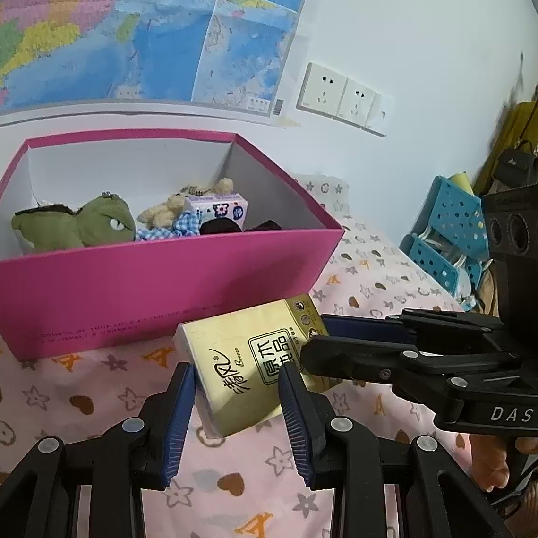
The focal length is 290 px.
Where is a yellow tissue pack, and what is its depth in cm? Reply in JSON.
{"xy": [236, 365], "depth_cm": 12.4}
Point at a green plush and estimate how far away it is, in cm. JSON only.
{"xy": [81, 228], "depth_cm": 24.3}
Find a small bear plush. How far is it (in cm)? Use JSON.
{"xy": [166, 209], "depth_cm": 34.3}
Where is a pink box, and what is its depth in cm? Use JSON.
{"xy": [151, 294], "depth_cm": 20.2}
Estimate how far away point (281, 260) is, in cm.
23.8
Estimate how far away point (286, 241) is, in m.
0.22
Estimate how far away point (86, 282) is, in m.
0.17
